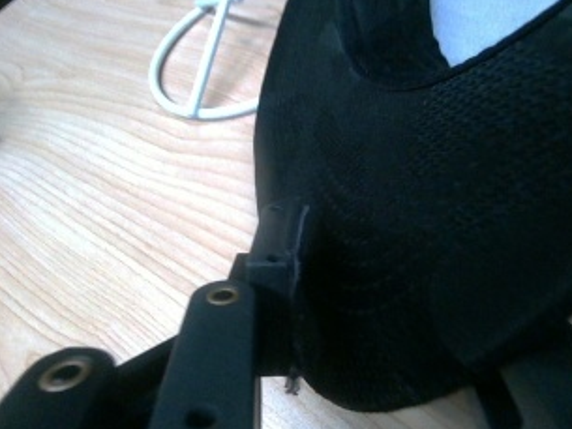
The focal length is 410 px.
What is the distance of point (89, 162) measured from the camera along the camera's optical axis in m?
0.236

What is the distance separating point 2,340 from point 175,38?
0.202m

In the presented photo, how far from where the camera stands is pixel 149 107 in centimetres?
24.5

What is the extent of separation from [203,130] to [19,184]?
125 millimetres

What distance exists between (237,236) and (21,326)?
106 mm

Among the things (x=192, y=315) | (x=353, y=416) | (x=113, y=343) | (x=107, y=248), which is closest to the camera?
(x=192, y=315)

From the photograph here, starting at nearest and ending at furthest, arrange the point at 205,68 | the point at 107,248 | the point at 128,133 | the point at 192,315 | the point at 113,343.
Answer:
1. the point at 192,315
2. the point at 113,343
3. the point at 107,248
4. the point at 205,68
5. the point at 128,133

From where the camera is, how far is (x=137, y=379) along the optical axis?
6.5 cm

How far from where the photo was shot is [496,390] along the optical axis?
0.199 feet

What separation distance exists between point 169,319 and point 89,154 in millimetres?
132

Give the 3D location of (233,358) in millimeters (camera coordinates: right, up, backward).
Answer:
(-7, -21, -58)

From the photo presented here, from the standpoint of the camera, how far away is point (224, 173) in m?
0.191

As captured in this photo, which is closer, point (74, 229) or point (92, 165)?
point (74, 229)

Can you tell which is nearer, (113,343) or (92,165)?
(113,343)

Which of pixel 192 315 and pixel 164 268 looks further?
pixel 164 268

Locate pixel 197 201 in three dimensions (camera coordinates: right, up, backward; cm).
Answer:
(-4.0, 0.6, -18.7)

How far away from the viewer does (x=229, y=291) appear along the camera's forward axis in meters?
0.074

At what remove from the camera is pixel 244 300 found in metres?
0.071

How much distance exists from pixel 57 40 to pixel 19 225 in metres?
0.214

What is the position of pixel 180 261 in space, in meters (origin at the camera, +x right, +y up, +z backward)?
(-0.043, -0.019, -0.171)

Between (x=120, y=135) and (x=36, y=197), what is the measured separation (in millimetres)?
58

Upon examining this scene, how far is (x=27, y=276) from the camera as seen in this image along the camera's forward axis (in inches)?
7.94

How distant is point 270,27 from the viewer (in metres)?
0.244
